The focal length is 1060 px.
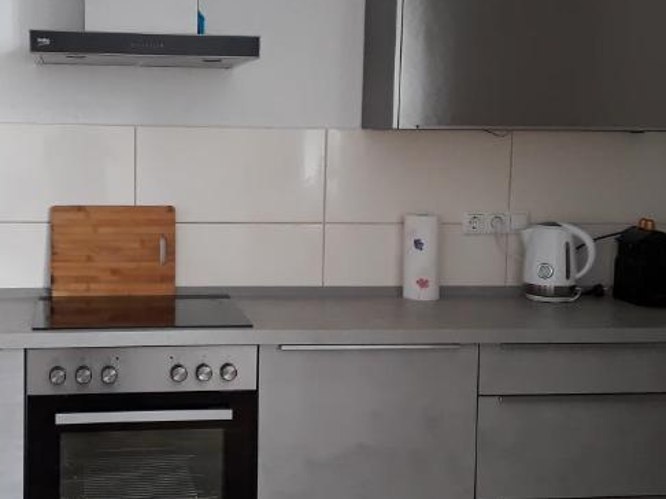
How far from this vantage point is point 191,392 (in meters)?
2.67

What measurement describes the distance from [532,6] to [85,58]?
1.21 metres

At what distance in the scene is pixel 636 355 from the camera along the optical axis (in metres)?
2.88

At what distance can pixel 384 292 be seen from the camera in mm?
3271

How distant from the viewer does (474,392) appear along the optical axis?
9.21 ft

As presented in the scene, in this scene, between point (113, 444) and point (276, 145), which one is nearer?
point (113, 444)

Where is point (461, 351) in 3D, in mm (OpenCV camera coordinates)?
(326, 263, 2789)

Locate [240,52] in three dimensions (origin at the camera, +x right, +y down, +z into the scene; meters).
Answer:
(-0.23, -0.49, 2.61)

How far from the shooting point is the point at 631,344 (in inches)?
113

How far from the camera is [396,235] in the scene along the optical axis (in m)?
3.27

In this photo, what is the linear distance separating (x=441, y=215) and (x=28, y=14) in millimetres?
1368

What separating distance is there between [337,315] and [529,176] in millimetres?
850

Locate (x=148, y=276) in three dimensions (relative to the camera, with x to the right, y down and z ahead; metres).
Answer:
(-0.54, 0.08, 3.06)

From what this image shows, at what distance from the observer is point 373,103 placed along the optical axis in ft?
10.1

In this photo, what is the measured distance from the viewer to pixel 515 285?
3.38 m

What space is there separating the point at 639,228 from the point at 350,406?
3.77 ft

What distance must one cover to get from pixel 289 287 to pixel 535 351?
774mm

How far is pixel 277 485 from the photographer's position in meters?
2.72

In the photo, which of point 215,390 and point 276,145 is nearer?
point 215,390

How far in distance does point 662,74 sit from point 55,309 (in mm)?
1794
